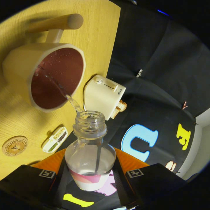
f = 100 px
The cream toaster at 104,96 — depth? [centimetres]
38.2 centimetres

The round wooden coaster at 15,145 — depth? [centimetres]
13.5 centimetres

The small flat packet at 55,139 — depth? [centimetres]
34.3 centimetres

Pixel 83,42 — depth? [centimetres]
23.0 centimetres

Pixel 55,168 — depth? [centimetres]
6.9 centimetres

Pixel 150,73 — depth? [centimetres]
89.2 centimetres

